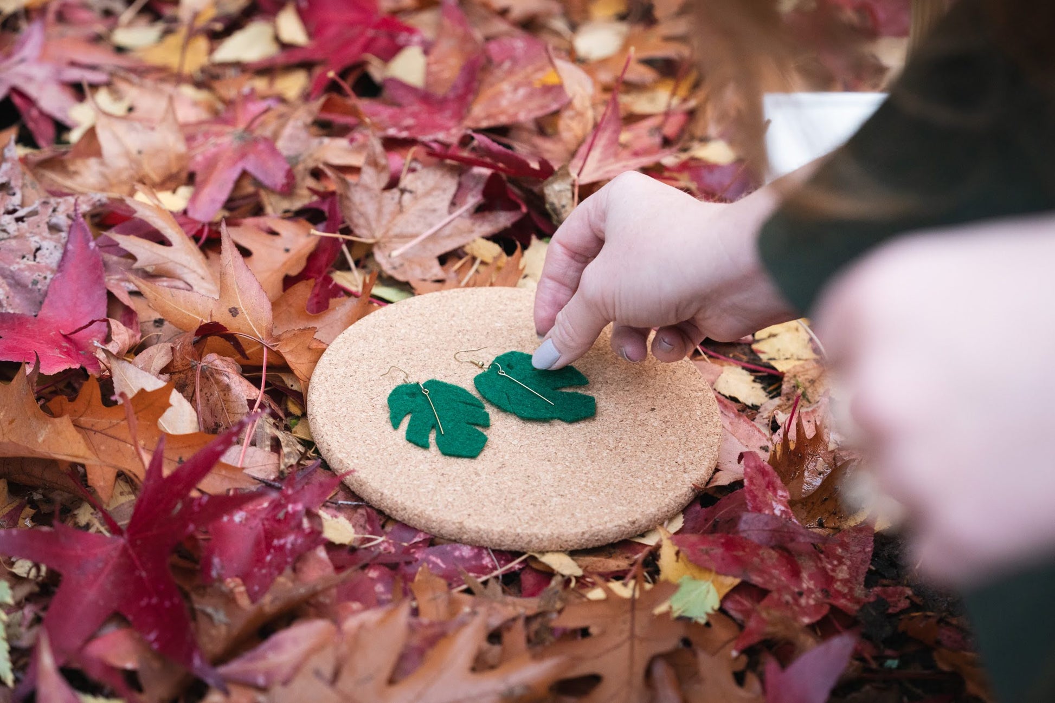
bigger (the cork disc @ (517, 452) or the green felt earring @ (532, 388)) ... the cork disc
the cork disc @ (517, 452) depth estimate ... 18.4 inches
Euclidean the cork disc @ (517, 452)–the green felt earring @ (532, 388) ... 1.5 inches
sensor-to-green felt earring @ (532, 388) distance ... 19.5 inches
